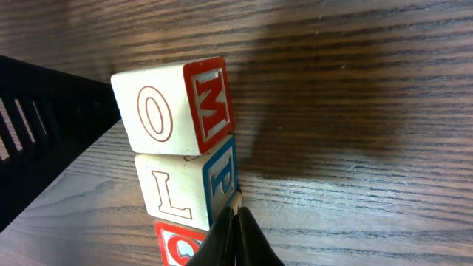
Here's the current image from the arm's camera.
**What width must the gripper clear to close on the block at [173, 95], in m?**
About 0.041 m

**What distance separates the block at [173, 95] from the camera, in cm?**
About 7.5 cm

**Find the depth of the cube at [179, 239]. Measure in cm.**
About 9.8 cm

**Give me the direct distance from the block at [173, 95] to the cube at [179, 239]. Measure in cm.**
About 6.0 cm

